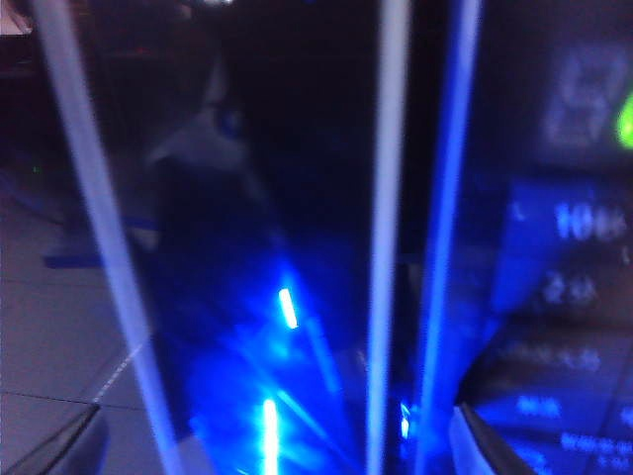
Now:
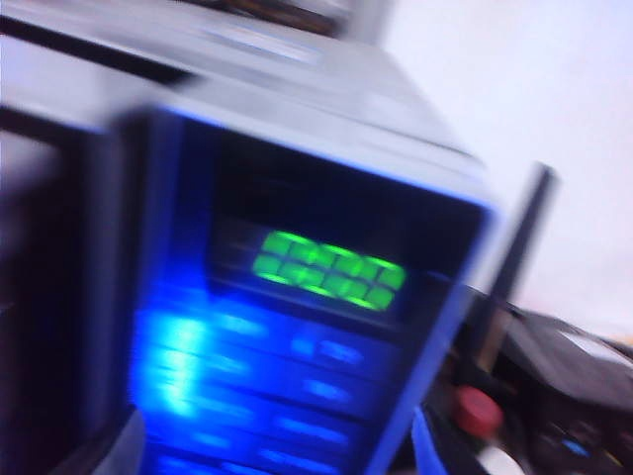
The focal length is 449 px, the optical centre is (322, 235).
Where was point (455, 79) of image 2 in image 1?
out of view
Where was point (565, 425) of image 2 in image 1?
out of view
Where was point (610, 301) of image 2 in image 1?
out of view
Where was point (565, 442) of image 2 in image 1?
out of view
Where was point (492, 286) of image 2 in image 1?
out of view
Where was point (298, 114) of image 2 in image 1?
out of view
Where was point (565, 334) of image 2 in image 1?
out of view
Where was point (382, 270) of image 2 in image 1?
out of view
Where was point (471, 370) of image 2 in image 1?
out of view
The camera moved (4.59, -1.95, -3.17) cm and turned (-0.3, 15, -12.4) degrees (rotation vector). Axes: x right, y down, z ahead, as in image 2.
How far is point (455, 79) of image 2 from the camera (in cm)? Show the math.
Same point in image 1: out of view, so can't triangulate
Depth ≈ 48.6 cm
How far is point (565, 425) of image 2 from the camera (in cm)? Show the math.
Same point in image 1: out of view, so can't triangulate
Depth ≈ 29.8 cm
